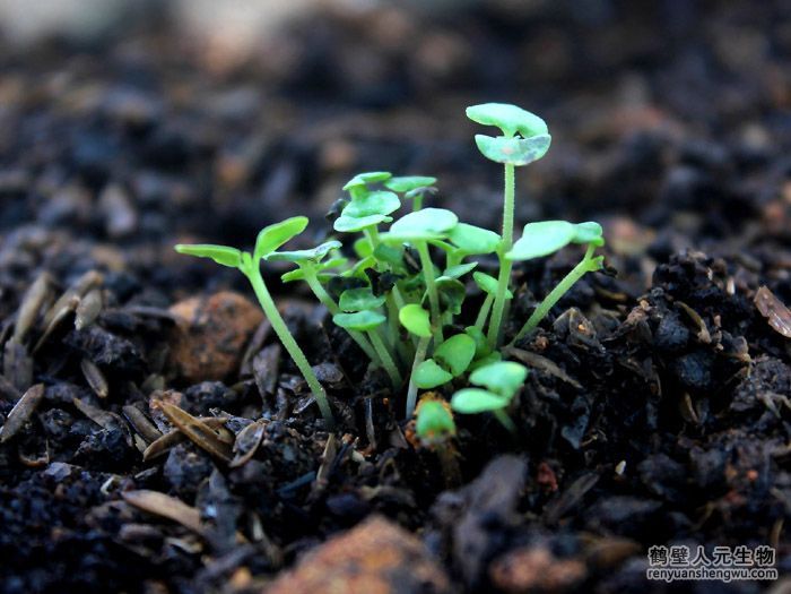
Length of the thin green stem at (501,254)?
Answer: 1.9 centimetres
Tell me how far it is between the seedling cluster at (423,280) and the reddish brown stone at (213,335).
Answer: 3.5 centimetres
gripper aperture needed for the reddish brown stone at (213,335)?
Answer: 1.1 centimetres
